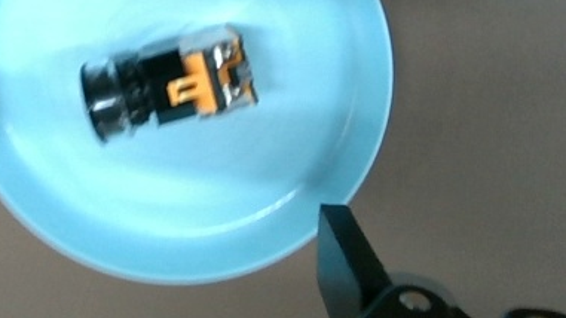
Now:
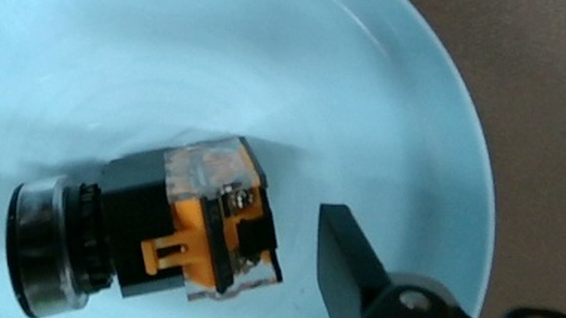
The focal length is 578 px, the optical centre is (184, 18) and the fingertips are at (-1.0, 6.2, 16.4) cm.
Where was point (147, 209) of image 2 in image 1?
[169, 66]
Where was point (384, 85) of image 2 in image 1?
out of view
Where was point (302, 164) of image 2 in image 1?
[269, 38]
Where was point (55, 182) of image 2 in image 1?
[108, 59]
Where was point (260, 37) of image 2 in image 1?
out of view
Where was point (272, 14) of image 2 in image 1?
out of view
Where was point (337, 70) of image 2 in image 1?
out of view
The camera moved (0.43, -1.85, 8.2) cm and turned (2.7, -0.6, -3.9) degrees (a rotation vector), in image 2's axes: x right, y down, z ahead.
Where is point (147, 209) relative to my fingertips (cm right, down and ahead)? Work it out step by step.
Match in image 1: (169, 66)
Lens distortion: small
With the camera's turn undone = (169, 66) rotated by (-2.7, 0.6, 3.9) degrees = (171, 93)
Disparity in y = 93 − 209 = -116 px
Pixels from centre = 93 − 18 = 75 px
Depth = (focal length × move down − pixels from centre × move ahead) ÷ disparity = (578 × (-1.85) − 75 × 8.2) ÷ (-116) = (-1069.3 − 615) ÷ (-116) = -1684.3 ÷ (-116) = 14.5 cm
Right of the camera = (x − centre x) × depth ÷ focal length = (147 − 184) × 14.5 ÷ 578 = -0.9 cm
Down from the camera = (y − centre y) × depth ÷ focal length = (209 − 18) × 14.5 ÷ 578 = 4.8 cm
Offset = (right, down, depth) − fingertips = (-0.9, 4.8, 14.5) − (-1.0, 6.2, 16.4) = (0.1, -1.4, -1.9) cm
Between the fingers? maybe
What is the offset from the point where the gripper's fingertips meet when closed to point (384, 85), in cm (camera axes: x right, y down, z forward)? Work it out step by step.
Match in image 1: out of view, so can't triangulate
Depth ≈ 15.9 cm
Right of the camera = (x − centre x) × depth ÷ focal length = (384 − 184) × 15.9 ÷ 578 = 5.5 cm
Down from the camera = (y − centre y) × depth ÷ focal length = (85 − 18) × 15.9 ÷ 578 = 1.8 cm
Offset = (right, down, depth) − fingertips = (5.5, 1.8, 15.9) − (-1.0, 6.2, 16.4) = (6.5, -4.4, -0.5) cm
Between the fingers? no
